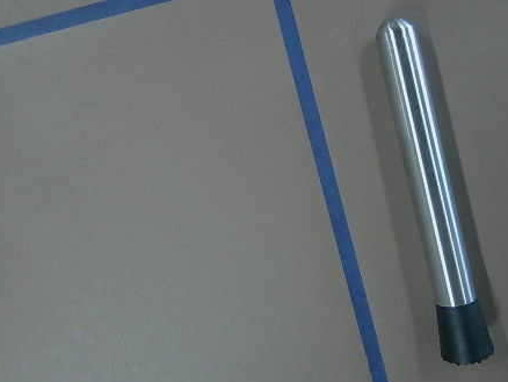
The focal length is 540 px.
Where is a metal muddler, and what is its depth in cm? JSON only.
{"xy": [464, 334], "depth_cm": 32.1}
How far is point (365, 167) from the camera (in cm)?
33.5
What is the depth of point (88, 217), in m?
0.335
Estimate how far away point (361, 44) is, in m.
0.329
